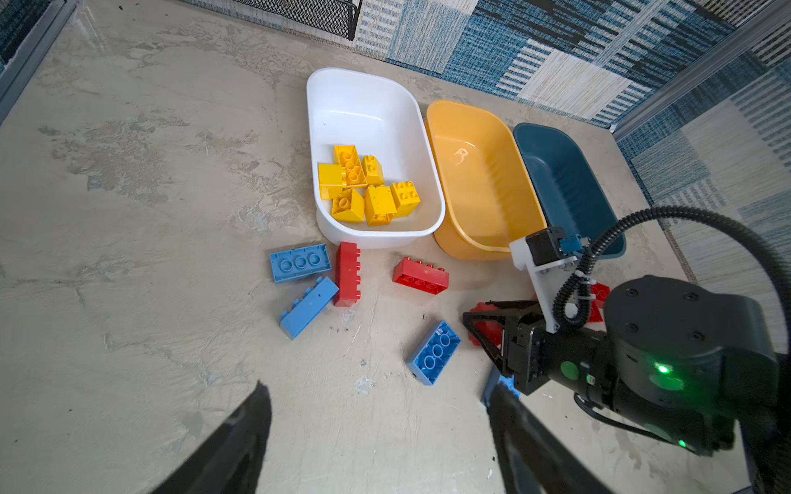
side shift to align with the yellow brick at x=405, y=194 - 3 centimeters to the right.
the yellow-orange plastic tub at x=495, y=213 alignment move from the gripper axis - 19 centimeters to the right and 8 centimeters down.
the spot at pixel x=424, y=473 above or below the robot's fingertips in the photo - Below.
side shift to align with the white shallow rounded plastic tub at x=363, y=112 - 3 centimeters to the left.
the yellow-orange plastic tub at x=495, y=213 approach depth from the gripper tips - 36 centimeters.
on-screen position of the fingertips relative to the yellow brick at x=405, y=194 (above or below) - Below.
